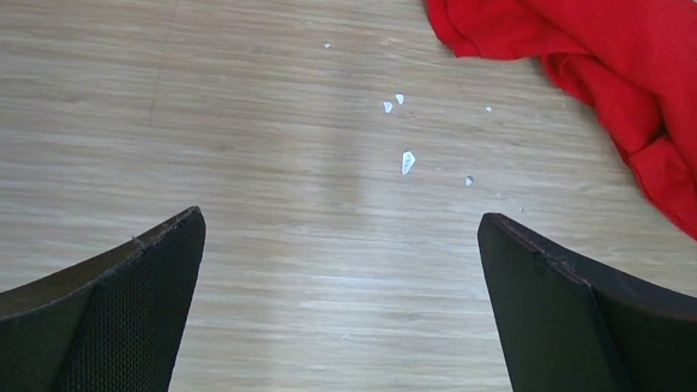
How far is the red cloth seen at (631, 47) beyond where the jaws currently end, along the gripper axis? About 17.6 centimeters
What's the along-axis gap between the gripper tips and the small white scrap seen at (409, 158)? About 13.4 centimeters
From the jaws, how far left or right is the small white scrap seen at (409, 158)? 4.2 centimeters right
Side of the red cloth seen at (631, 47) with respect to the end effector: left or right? Right
